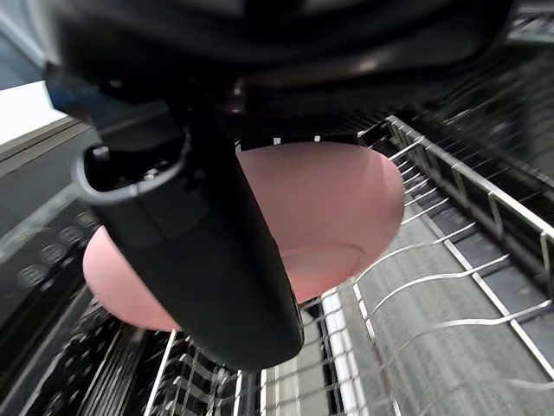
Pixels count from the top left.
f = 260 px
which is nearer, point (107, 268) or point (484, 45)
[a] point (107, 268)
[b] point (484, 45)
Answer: [b] point (484, 45)
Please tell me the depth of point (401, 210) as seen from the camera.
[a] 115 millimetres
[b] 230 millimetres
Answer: [a] 115 millimetres
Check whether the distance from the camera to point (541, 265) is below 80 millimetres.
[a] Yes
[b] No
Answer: [b] No
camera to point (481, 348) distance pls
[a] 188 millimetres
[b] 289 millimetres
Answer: [a] 188 millimetres
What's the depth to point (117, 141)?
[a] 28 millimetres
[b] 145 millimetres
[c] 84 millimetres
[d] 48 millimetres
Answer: [d] 48 millimetres
